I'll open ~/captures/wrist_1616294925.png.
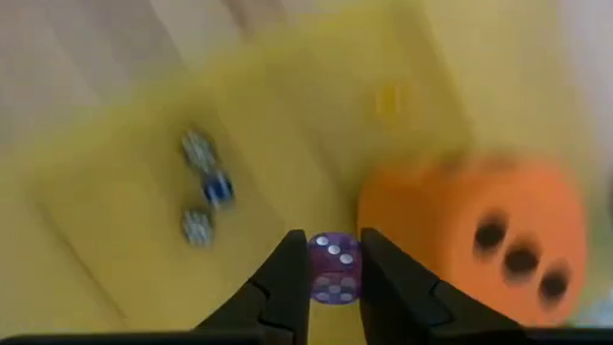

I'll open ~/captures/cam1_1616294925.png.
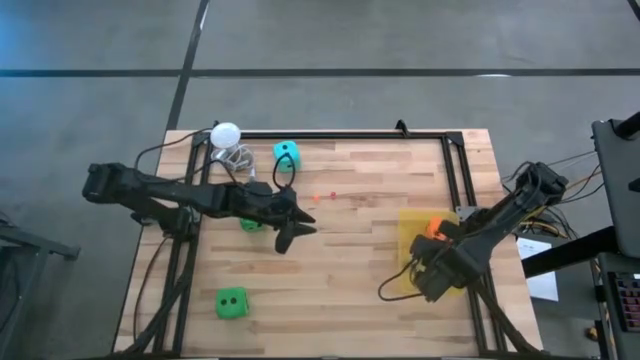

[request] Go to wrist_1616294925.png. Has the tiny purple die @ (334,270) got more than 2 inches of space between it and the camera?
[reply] yes
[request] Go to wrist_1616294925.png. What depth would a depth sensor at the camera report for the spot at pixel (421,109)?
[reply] ~9.3 inches
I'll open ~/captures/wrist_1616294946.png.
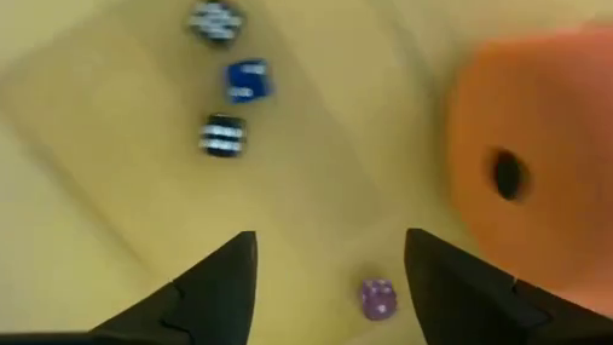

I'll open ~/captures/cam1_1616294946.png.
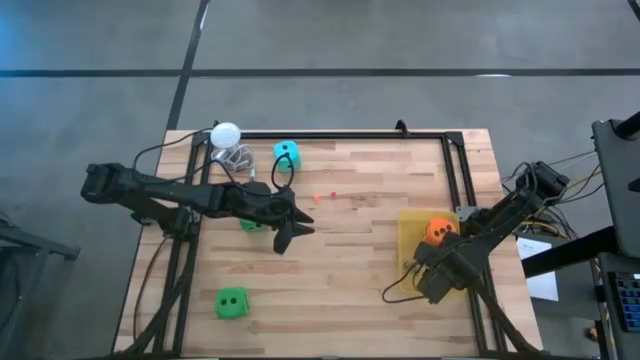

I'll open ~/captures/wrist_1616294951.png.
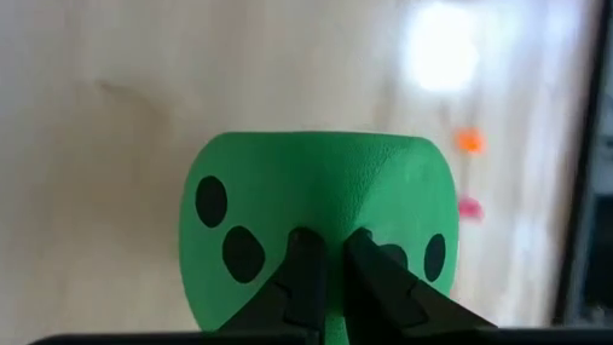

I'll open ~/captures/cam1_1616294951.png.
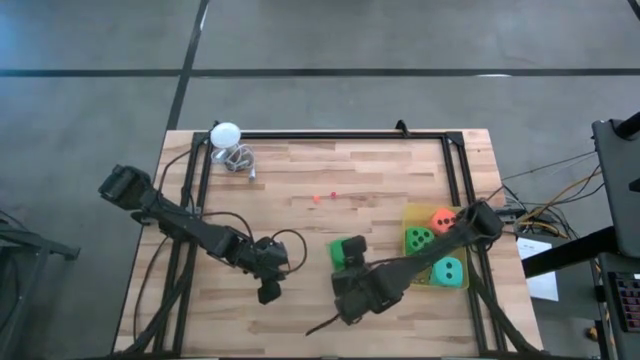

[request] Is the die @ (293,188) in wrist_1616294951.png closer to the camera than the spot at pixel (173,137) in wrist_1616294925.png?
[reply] yes
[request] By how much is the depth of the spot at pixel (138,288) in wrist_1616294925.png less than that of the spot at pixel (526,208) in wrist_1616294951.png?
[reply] 8.8 inches
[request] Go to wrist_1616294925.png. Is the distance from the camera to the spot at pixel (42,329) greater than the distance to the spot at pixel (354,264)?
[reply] yes
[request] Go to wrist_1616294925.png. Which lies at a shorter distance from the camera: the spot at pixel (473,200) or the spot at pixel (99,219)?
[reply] the spot at pixel (473,200)
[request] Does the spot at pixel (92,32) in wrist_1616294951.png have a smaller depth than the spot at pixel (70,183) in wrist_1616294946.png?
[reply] no
